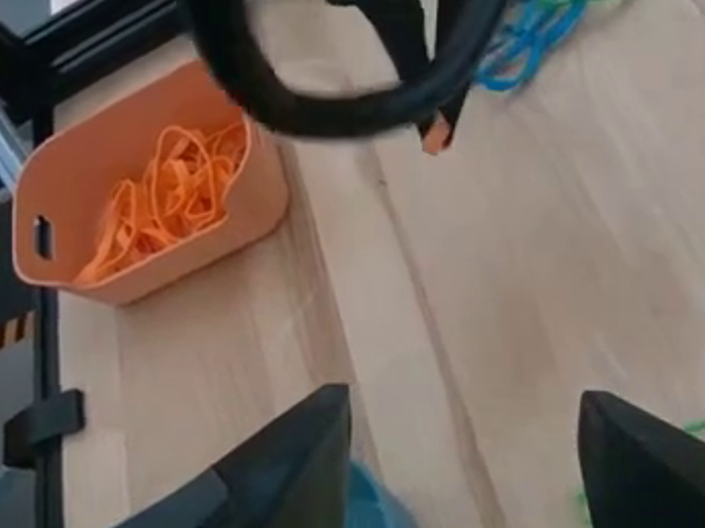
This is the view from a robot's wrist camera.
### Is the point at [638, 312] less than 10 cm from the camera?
no

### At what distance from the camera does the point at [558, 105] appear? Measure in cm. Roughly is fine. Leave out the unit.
35

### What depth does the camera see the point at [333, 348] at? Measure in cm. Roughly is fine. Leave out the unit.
34

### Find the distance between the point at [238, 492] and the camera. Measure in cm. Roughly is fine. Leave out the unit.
7

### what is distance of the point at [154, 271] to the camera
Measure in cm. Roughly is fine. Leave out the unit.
38

